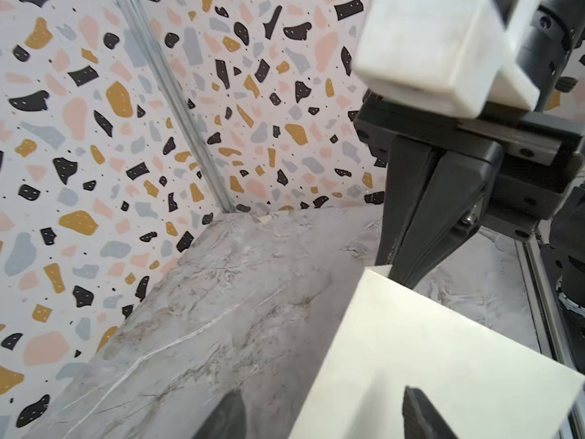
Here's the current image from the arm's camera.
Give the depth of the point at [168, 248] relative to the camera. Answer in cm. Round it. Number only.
79
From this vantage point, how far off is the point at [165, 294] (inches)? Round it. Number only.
27
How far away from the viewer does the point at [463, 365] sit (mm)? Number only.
102
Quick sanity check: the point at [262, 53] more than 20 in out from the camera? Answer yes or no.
yes
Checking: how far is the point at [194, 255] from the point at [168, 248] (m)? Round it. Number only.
0.07
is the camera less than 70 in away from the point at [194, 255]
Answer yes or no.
yes
